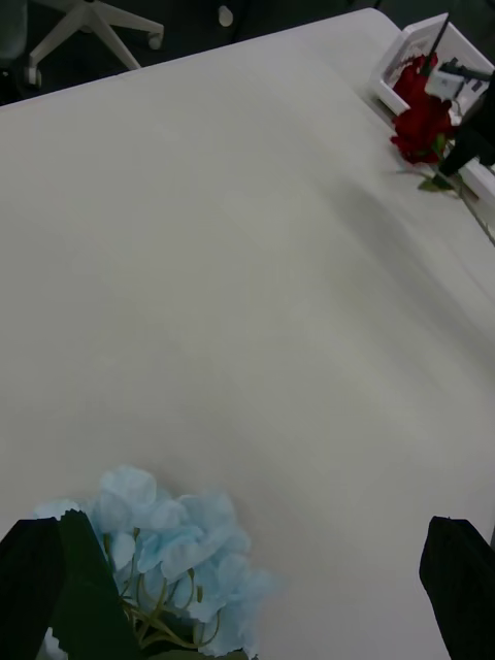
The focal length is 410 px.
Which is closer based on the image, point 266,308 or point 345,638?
point 345,638

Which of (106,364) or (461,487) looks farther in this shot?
(461,487)

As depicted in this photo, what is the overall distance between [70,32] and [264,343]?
1.623 meters

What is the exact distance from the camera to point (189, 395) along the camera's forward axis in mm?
382

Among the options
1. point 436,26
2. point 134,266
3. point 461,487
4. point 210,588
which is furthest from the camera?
point 436,26

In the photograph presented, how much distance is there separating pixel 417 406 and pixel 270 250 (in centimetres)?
26.5

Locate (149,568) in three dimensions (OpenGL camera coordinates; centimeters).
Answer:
(-7.3, -18.1, -30.3)

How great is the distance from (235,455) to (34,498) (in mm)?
167

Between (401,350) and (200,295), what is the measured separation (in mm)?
276

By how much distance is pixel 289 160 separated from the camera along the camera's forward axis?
0.604 m

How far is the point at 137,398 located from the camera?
360 millimetres

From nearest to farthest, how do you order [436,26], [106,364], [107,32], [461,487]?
1. [106,364]
2. [461,487]
3. [436,26]
4. [107,32]

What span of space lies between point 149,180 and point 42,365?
25.2 centimetres

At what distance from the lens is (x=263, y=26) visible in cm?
227.6

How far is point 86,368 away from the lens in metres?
0.353

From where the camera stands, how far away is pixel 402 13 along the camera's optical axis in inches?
130.14

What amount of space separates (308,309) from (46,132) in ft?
1.172

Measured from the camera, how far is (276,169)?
58.2 cm

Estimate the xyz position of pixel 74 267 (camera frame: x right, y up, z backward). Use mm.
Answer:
(-164, 61, -388)

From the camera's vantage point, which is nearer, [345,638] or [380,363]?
[345,638]

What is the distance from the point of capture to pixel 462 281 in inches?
25.94

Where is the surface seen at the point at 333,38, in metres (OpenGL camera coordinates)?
(0.188, 0.622, -0.852)

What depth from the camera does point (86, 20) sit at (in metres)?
1.464
